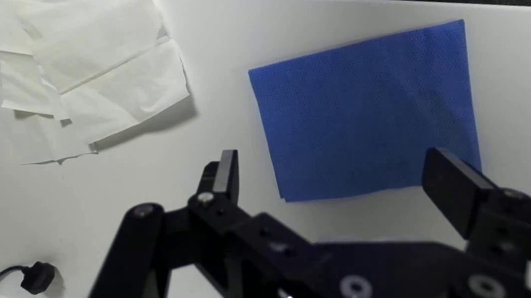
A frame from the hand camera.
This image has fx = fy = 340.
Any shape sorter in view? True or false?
False.

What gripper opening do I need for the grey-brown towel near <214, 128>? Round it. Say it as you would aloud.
Grey-brown towel not found.

